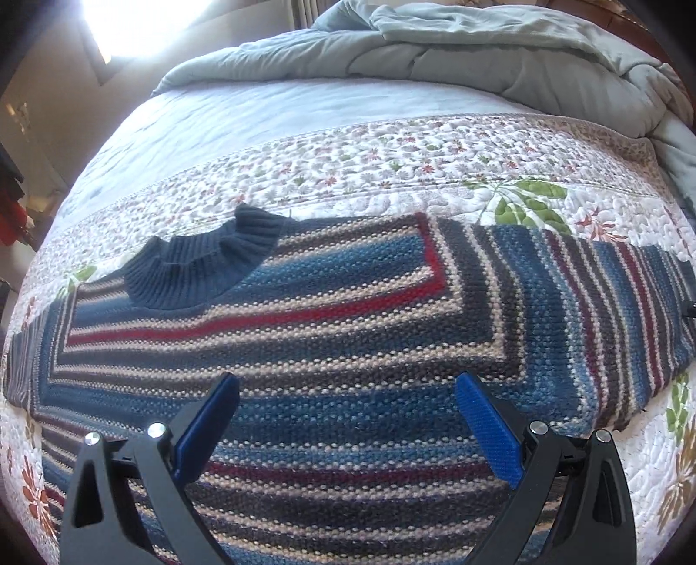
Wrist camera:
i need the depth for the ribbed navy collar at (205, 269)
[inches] Roughly 8.1 inches.
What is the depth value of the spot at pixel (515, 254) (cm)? 17.6 centimetres, roughly.
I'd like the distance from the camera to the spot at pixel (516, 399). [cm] 12.7 centimetres from the camera.
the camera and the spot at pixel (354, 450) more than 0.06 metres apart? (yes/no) Yes.
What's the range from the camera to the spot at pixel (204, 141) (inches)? 15.5 inches.
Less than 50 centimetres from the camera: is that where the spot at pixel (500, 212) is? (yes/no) Yes.
